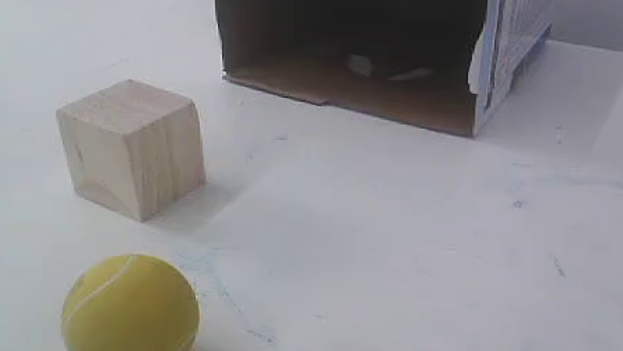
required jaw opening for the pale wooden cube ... 87 millimeters.
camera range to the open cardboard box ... 724 millimeters.
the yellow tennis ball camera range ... 302 millimeters.
